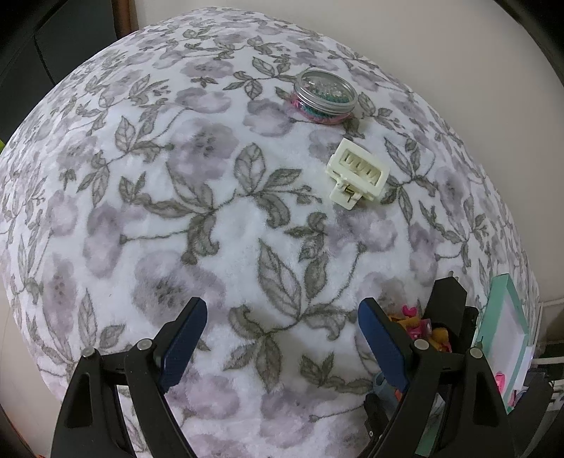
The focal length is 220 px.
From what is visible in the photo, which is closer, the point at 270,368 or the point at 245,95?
the point at 270,368

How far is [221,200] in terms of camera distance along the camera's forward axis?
0.529ft

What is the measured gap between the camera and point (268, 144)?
18.2cm

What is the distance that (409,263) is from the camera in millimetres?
178

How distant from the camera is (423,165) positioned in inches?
8.54

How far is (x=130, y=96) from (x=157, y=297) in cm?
24.6

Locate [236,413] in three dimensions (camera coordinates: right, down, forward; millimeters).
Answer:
(-33, 129, 123)

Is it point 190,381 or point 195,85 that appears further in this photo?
point 195,85

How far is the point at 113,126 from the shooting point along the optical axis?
16.0 centimetres

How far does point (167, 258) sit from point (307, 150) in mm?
151

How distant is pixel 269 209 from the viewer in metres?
0.166

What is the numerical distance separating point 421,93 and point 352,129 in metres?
0.257

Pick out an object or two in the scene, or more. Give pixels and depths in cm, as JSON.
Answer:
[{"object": "round tin", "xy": [324, 93], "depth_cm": 17.8}, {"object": "cream hair clip", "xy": [358, 176], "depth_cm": 16.2}]

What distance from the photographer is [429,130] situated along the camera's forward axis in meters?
0.246

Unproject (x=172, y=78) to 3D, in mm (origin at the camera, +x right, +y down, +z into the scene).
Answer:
(-137, -206, 189)

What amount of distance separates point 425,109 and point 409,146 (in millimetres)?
154

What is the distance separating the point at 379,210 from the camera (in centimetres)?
18.6

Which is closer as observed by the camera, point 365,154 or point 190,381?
point 190,381
